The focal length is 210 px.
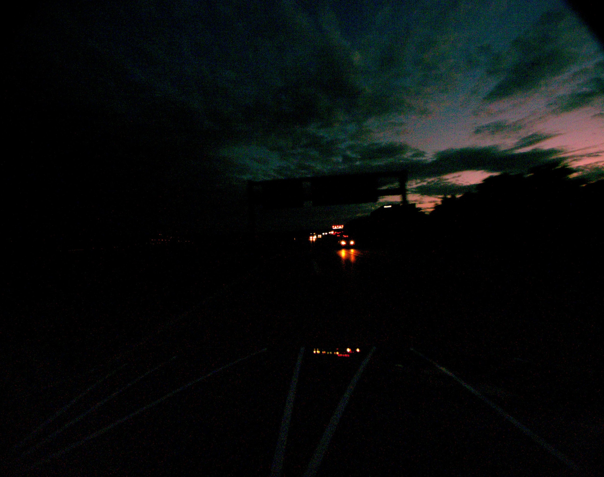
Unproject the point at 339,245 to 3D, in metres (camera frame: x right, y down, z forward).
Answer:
(5.71, 0.71, 33.32)

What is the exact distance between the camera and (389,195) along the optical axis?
94.7ft

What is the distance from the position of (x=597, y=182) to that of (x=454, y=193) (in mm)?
26900

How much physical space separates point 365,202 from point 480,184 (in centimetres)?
3270

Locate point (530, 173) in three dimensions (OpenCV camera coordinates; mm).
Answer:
(38056, -11199, 35430)

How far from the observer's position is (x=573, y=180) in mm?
30364

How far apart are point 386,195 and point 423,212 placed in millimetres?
55799

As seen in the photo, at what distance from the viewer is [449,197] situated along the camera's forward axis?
2409 inches

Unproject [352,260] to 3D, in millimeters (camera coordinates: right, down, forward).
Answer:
(3448, 1379, 14797)

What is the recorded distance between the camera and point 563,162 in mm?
33368

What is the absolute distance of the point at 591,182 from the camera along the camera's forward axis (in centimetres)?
3361

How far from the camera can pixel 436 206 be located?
61.8 m

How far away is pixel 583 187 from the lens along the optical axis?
29.4 m

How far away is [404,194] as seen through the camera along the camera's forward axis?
1124 inches

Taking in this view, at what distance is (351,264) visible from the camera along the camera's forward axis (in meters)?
13.1
